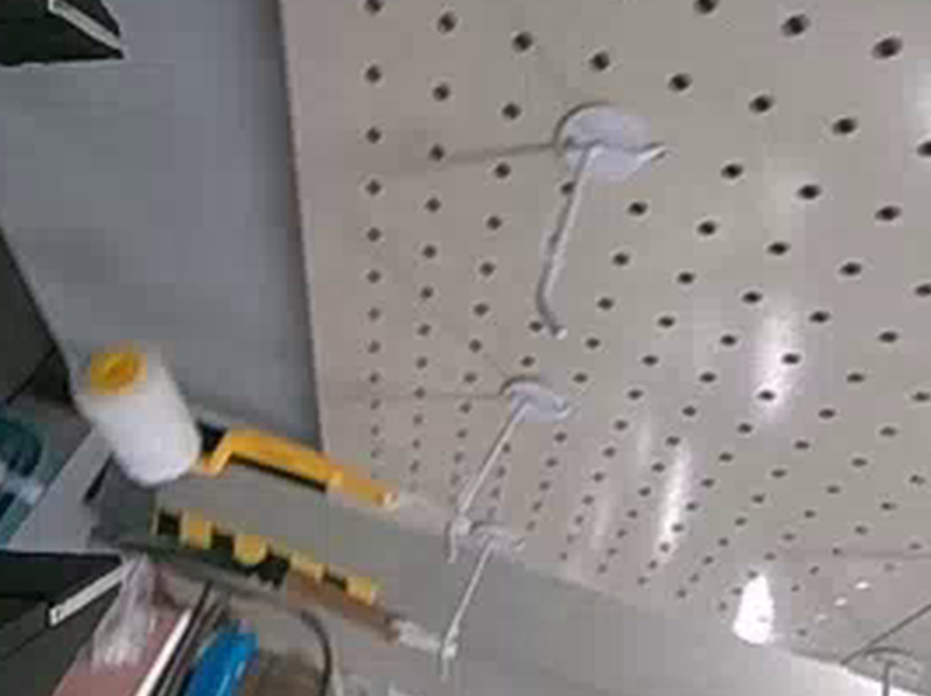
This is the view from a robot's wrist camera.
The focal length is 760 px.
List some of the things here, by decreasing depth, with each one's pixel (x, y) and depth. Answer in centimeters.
1. white pegboard hook: [530, 396]; 41.8 cm
2. black yellow striped tool: [225, 445]; 39.6 cm
3. white pegboard hook: [603, 141]; 29.1 cm

